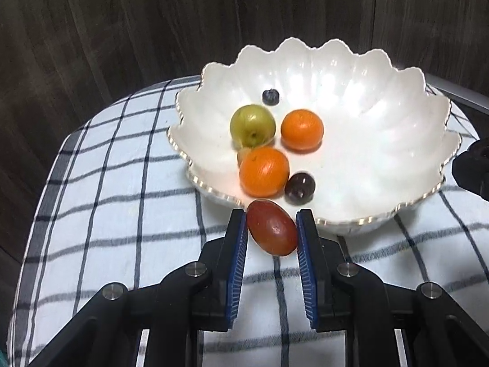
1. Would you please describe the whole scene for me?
A dark robotic gripper holds a shiny reddish-brown oval item in front of a scalloped bowl with a gold-toned edge. The bowl contains a few round, fruit-like items in orange, green and dark colours. It rests on a light cloth with a dark checked pattern, with a dark wood-like surface behind.
2. Camera-to-small dark fruit at (300,188) range? Measure in centimeters.
23.5
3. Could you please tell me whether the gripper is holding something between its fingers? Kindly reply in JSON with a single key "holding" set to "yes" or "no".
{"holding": "yes"}
4. Find which of the red oval grape tomato at (272,227) and the black-and-white checked cloth at (117,201) lies farther from the camera.
black-and-white checked cloth
5. If I'm looking through this camera, how far away is the object at (271,97)? Measure in centimeters.
35.3
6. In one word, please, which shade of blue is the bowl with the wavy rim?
White
